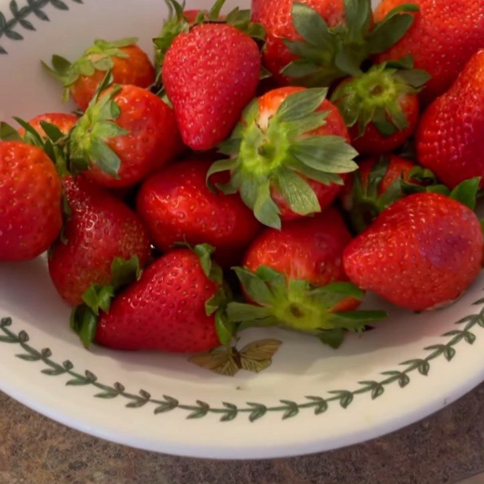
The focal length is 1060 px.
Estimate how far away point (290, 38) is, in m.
0.318
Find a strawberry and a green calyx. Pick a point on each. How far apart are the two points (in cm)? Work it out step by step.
Strawberry: at (321, 29), depth ~ 31.0 cm
Green calyx: at (297, 305), depth ~ 29.7 cm
Difference in the image plane ~ 8.0 cm
Depth difference = 31.0 - 29.7 = 1.3 cm
Distance = sqrt(difference in the image plane**2 + depth difference**2) = sqrt(8.0**2 + 1.3**2) = 8.1 cm
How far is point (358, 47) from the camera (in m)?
0.319
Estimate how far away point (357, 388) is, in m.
0.284
